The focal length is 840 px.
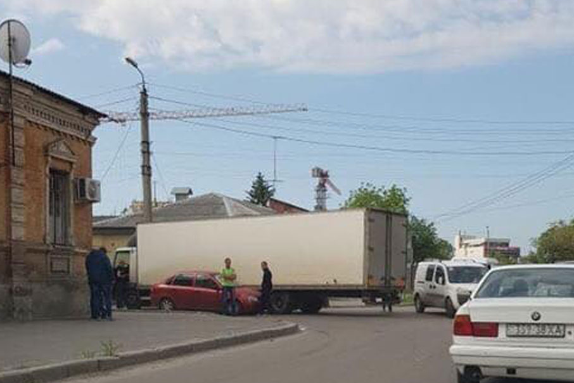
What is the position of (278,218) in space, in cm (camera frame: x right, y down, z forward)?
(-28, 89, 2768)

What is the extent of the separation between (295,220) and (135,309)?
25.4 ft

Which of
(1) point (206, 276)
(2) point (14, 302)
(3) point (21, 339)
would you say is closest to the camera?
(3) point (21, 339)

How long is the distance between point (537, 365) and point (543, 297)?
0.95 meters

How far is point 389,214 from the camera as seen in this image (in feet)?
87.1

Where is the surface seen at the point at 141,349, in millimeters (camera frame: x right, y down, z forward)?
(-2266, 2455, 13115)

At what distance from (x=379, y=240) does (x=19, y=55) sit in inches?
477

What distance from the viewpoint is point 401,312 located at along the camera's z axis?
29261 millimetres

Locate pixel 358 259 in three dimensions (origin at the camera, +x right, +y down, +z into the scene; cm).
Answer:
(217, 207, 2545)

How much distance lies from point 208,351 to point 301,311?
1442 cm

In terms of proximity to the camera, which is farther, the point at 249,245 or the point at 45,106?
the point at 249,245

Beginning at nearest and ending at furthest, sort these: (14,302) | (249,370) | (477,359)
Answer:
(477,359)
(249,370)
(14,302)

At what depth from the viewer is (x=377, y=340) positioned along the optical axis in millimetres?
16619

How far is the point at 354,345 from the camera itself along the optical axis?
15.7 m

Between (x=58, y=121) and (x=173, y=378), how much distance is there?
38.8ft

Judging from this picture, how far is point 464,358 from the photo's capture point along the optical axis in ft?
28.7

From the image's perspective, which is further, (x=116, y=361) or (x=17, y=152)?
(x=17, y=152)

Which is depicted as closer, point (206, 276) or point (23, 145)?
point (23, 145)

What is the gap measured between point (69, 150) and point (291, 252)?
8533 mm

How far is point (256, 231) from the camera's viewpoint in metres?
28.1

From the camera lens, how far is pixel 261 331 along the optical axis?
56.7 ft

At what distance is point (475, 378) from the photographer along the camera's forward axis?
30.2 ft

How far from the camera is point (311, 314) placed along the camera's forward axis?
28.0m
